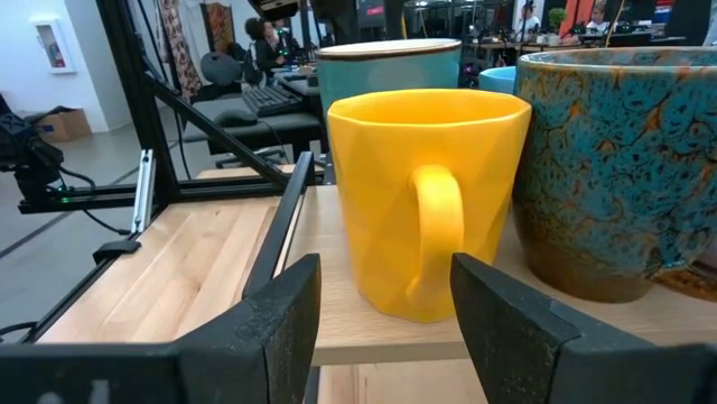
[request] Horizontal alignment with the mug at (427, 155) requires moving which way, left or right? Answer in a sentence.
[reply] The mug at (427, 155) is positioned to the gripper's right.
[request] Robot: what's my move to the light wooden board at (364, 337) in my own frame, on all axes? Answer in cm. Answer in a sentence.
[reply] For the jaws to reach the light wooden board at (364, 337), they need to travel 0.6 cm left, 6.2 cm down and 4.1 cm forward.
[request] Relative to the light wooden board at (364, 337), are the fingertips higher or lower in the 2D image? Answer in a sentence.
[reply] In the 2D image, the fingertips appear higher than the light wooden board at (364, 337).
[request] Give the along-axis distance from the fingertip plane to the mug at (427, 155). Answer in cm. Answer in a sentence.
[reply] The approach depth from the fingertips to the mug at (427, 155) is about 3.3 cm.
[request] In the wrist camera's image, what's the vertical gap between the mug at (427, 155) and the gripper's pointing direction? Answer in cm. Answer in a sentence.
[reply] Measured in the wrist cam image, the mug at (427, 155)'s vertical distance from the end effector's aim line is 2.6 cm up.
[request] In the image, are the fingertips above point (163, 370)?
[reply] Yes.
